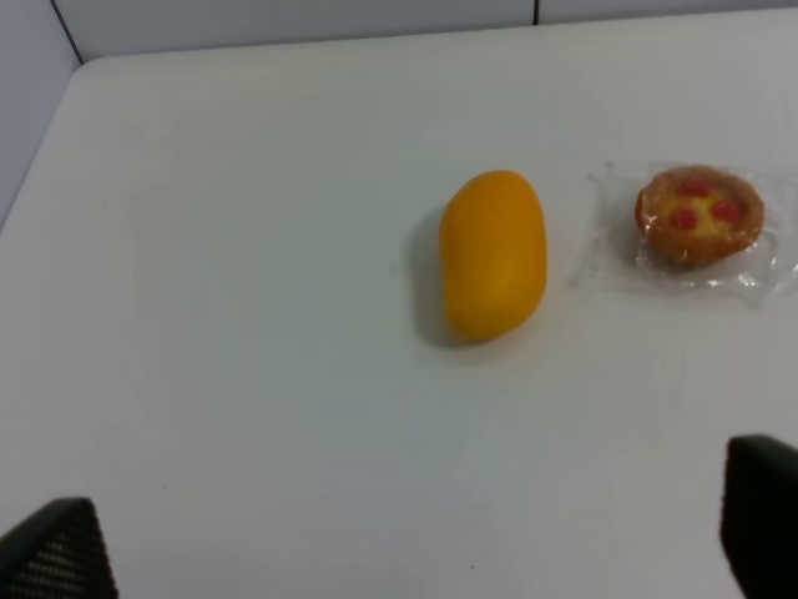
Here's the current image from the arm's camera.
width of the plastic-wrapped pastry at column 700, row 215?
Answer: 0.073m.
